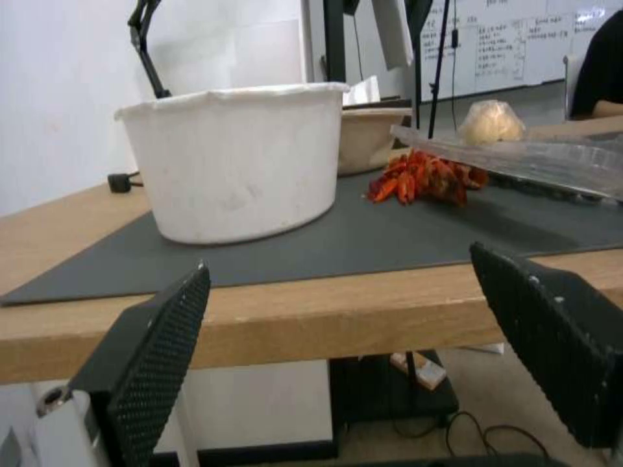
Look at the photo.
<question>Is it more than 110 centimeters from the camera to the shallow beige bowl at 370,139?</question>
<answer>No.</answer>
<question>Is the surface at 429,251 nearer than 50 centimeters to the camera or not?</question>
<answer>Yes.</answer>
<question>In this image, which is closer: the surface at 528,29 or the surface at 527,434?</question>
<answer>The surface at 527,434.</answer>
